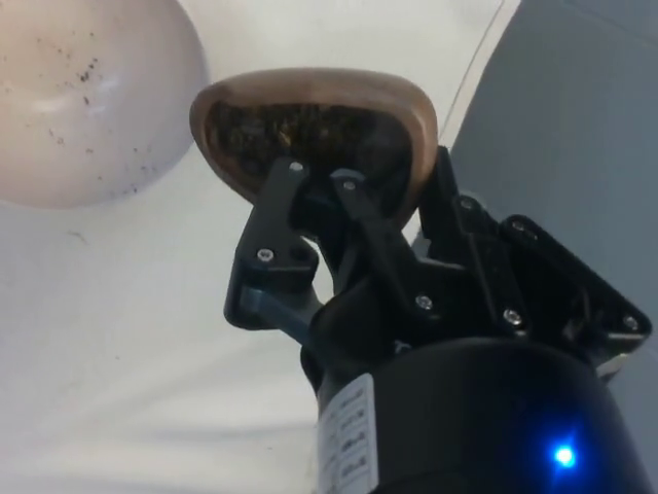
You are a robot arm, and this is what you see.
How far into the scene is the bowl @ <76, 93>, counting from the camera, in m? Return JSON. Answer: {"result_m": 0.315}
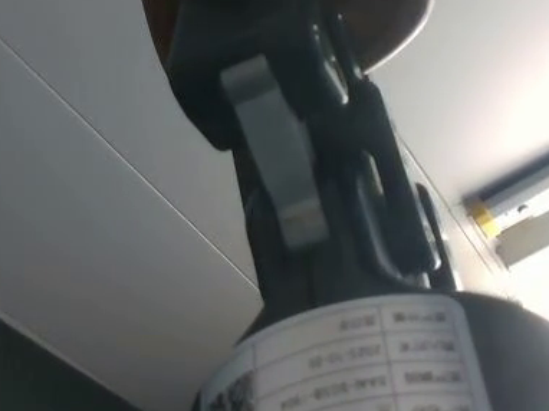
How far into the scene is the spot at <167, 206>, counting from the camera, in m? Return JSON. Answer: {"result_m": 1.208}
